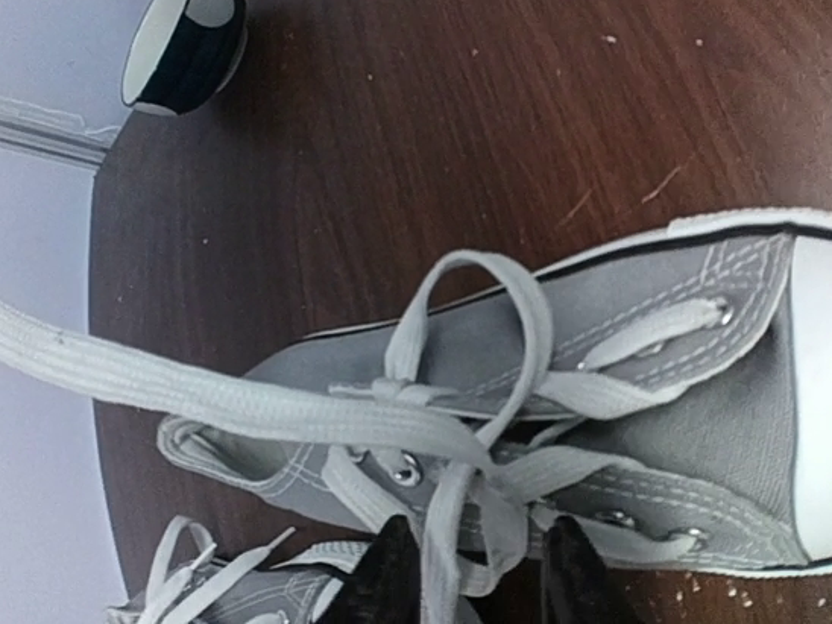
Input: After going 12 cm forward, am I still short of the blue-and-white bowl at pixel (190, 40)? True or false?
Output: true
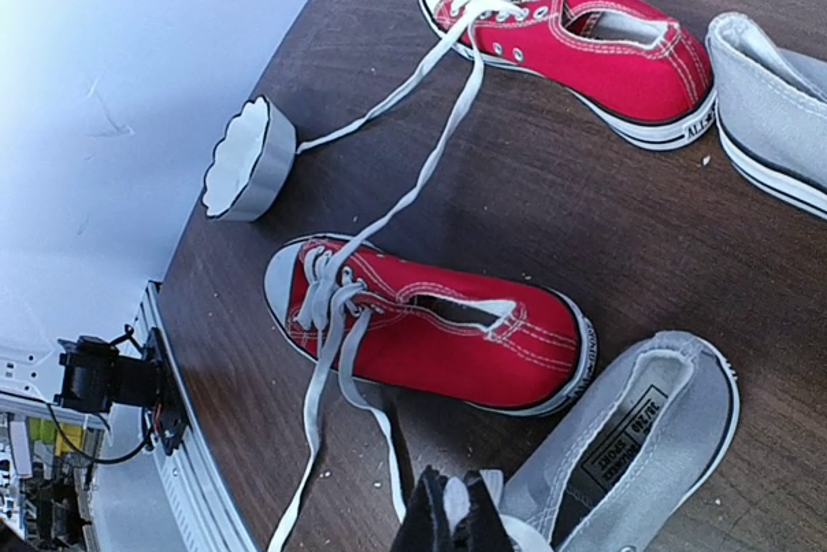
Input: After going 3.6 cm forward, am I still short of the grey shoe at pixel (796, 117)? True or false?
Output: true
